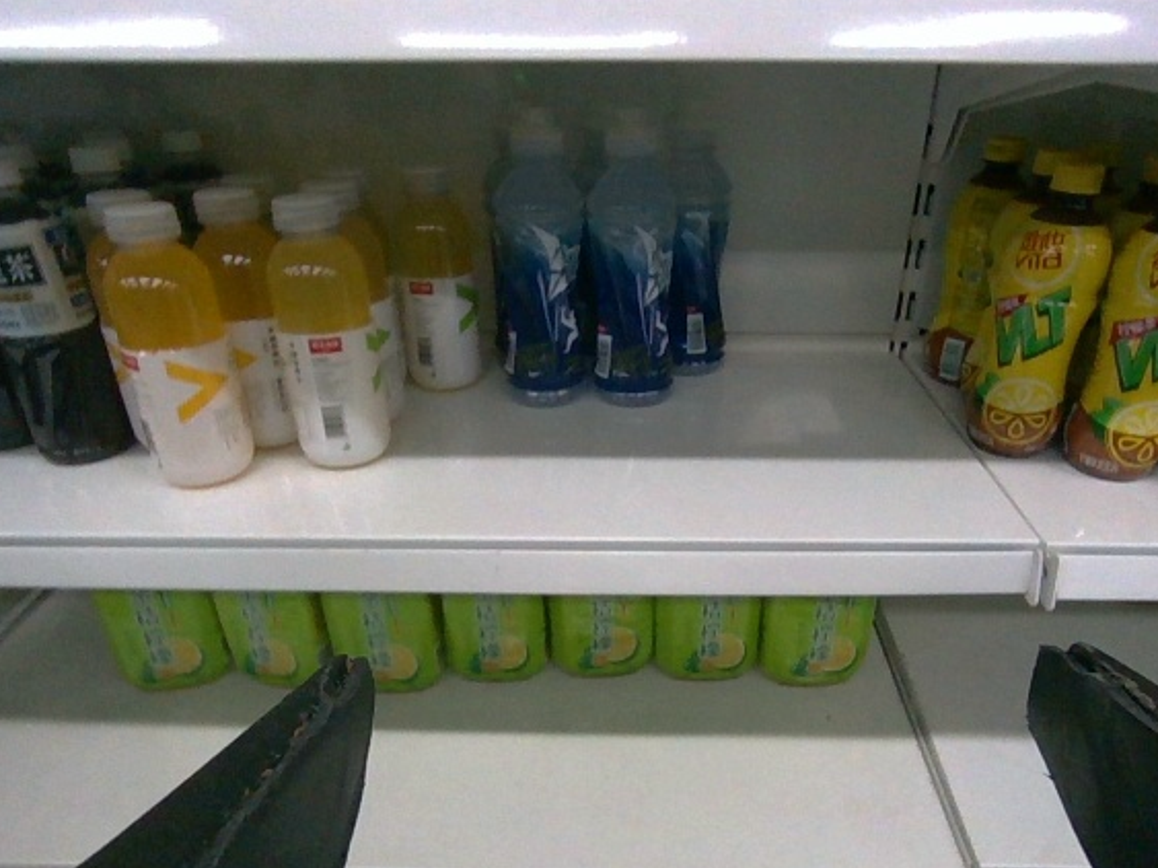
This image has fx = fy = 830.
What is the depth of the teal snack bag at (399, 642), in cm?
72.1
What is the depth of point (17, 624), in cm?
85.5
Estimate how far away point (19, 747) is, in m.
0.714
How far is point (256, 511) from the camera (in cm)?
54.9
